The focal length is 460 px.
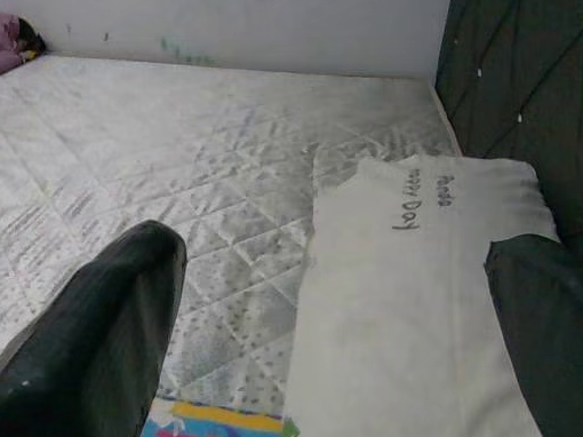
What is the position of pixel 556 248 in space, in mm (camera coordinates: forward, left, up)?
(87, -50, -6)

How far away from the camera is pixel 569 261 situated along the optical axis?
80 millimetres

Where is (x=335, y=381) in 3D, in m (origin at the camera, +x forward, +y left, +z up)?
(0.428, -0.041, -0.151)

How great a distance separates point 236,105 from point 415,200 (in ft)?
2.618

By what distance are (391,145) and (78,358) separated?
1.081 metres

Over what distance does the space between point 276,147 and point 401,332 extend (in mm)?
712

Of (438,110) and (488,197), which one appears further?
(438,110)

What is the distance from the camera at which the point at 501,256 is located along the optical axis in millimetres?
99

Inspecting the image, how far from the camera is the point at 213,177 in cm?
95.7

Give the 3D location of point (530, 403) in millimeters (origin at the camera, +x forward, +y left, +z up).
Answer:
(86, -45, -35)

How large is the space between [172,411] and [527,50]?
29.27 inches

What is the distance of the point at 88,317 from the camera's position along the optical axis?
0.064 m

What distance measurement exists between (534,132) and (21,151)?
101.0cm

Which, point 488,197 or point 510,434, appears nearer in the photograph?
point 510,434

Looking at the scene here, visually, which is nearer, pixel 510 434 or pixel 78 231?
pixel 510 434

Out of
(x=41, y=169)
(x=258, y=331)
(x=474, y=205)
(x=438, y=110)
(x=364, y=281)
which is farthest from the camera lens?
(x=438, y=110)

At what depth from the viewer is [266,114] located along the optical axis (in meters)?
1.226

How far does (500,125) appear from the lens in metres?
0.839

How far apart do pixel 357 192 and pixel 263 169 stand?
0.344 meters

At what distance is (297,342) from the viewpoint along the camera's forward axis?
524 millimetres

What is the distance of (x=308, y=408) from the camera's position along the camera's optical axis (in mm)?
431

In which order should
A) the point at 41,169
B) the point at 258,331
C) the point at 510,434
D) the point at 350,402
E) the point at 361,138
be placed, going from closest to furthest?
the point at 510,434 → the point at 350,402 → the point at 258,331 → the point at 41,169 → the point at 361,138

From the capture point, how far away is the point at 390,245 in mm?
534
